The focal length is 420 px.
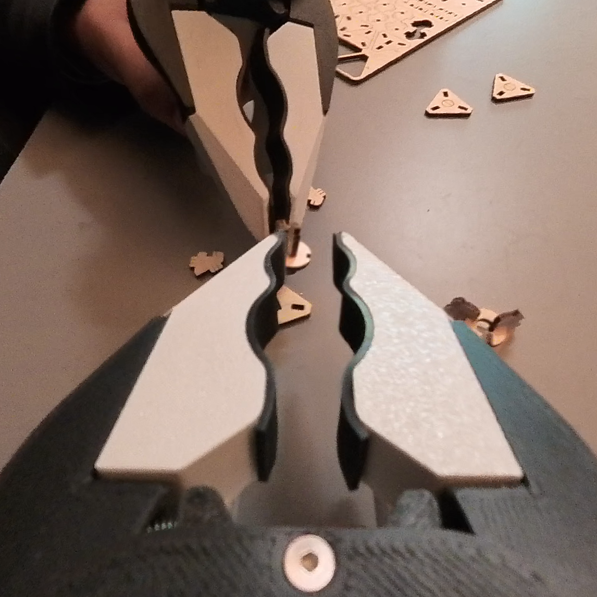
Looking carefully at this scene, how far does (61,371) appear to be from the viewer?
0.619 ft

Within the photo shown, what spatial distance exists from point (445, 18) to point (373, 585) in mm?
387

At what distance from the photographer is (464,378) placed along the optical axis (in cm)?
7.9

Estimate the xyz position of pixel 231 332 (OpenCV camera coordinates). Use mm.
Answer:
(-14, 7, 91)

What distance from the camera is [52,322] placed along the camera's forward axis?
0.661ft

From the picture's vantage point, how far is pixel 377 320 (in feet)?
0.307

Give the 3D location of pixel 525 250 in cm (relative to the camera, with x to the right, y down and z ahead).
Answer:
(11.6, -2.5, 20.8)

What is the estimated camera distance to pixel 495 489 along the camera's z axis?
0.206 feet

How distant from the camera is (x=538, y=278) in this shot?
0.199m

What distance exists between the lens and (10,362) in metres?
0.192

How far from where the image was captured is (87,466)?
6.7 centimetres

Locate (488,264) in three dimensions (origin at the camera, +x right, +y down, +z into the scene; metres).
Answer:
(0.095, -0.018, 0.205)

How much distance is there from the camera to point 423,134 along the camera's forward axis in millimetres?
255

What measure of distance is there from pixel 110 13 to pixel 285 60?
10.5cm
